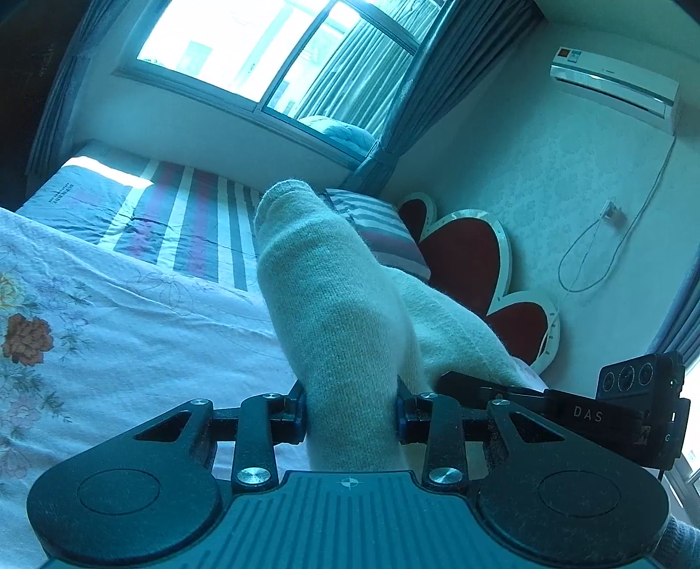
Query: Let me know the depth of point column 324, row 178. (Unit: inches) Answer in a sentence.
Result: Seen from the camera, point column 324, row 178 lies at a depth of 77.1 inches.
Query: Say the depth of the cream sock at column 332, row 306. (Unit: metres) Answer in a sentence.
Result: The camera sees the cream sock at column 332, row 306 at a depth of 0.137 metres.
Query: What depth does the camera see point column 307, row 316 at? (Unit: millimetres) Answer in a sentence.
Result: The depth of point column 307, row 316 is 140 millimetres.
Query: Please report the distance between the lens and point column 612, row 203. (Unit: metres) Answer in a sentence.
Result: In camera coordinates, point column 612, row 203 has a depth of 1.078 metres.
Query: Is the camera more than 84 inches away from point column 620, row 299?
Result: No.
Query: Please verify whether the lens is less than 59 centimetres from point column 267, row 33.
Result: No.
